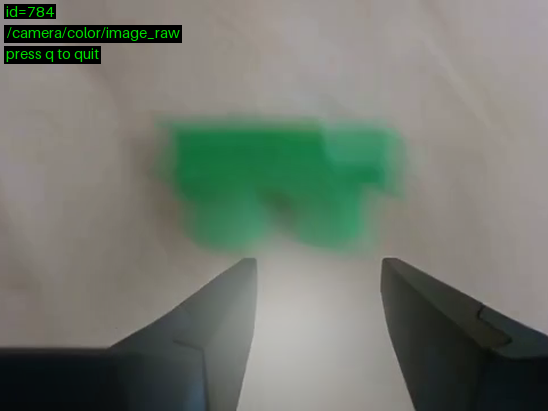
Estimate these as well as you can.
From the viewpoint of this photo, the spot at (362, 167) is 10 cm away.
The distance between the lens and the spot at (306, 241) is 12 cm.
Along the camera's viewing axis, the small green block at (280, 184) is 10 cm out.
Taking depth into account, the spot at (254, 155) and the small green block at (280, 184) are 1 cm apart.
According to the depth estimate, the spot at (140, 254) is 13 cm from the camera.
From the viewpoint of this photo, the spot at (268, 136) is 10 cm away.
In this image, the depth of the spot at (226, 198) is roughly 11 cm.
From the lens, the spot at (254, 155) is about 10 cm away.
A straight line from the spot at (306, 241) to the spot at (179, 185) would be 4 cm long.
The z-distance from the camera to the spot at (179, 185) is 10 cm.
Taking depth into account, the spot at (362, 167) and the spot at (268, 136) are 3 cm apart.
